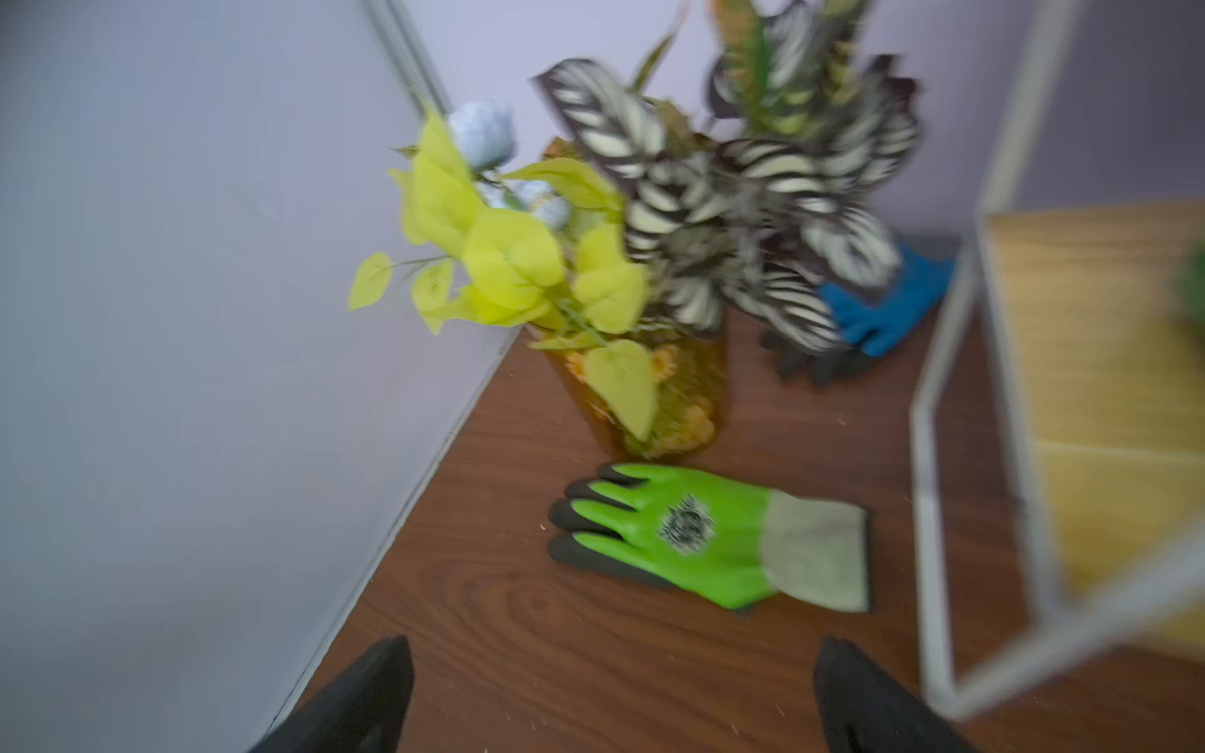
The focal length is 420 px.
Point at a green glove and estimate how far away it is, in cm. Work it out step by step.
Pixel: (688, 529)
Opposite edges: (554, 504), (869, 574)
Size in the image = sqrt((869 - 554)^2 + (574 - 504)^2) = 323 px
Actual size ≈ 22.9 cm
Depth = focal length * actual size / size in the image = 420 * 22.9 / 323 = 29.8 cm
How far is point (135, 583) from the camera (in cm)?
30.5
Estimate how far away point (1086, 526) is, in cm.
13.3
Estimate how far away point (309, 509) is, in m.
0.42
